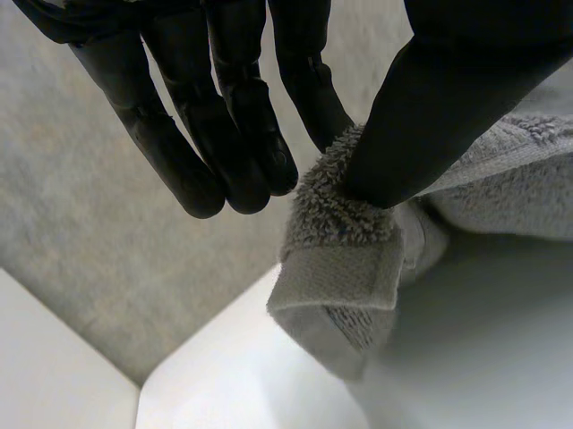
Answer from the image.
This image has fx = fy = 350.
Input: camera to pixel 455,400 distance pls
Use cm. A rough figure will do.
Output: 25
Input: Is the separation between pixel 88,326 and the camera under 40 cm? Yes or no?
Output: No
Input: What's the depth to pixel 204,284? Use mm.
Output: 636
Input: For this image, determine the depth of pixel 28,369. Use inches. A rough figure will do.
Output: 17
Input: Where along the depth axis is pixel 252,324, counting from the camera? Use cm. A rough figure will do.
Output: 53
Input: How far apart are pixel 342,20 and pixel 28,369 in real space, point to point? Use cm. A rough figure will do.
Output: 72
